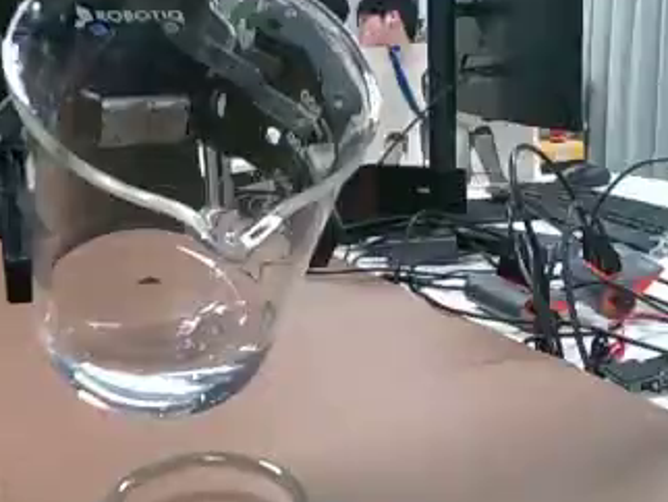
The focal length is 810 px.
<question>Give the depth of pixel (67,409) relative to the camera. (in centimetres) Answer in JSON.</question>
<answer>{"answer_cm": 57.6}</answer>
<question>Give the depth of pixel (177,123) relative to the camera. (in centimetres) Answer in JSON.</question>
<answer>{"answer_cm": 19.6}</answer>
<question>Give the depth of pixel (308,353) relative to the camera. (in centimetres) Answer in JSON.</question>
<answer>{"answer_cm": 67.1}</answer>
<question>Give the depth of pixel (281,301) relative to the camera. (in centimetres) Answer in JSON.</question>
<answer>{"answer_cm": 20.4}</answer>
